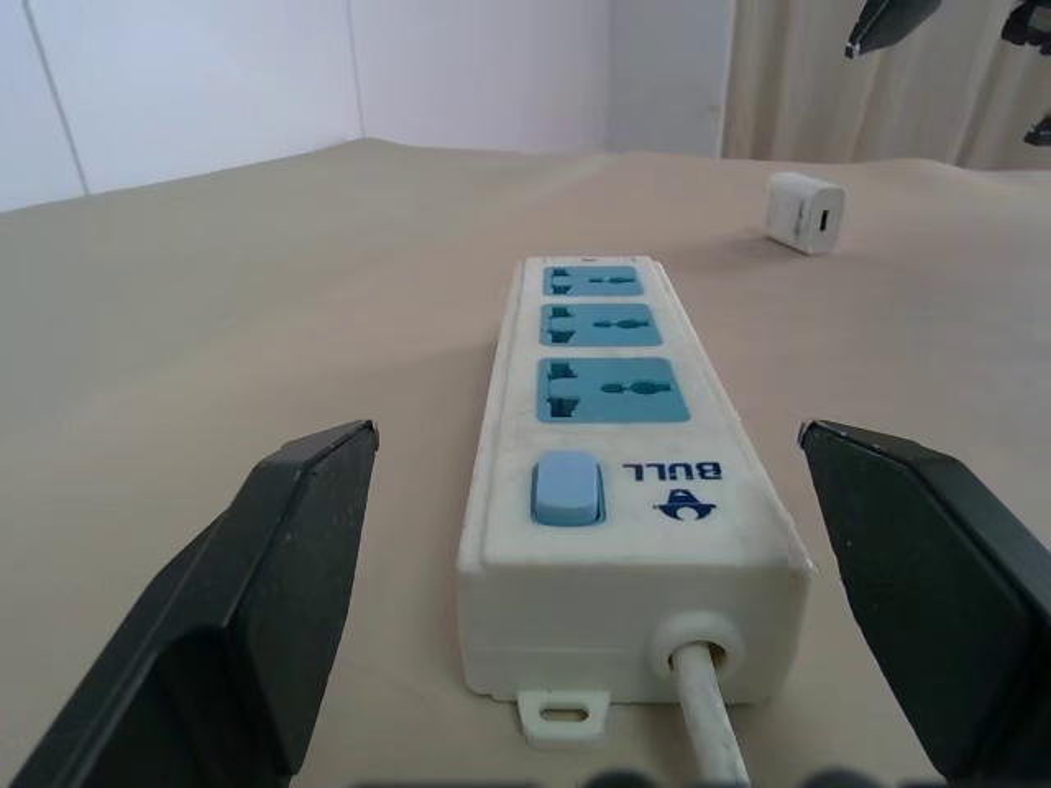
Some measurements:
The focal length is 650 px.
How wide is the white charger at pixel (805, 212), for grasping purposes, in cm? 4.3 centimeters
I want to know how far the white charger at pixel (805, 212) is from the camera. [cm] 33.7 centimeters
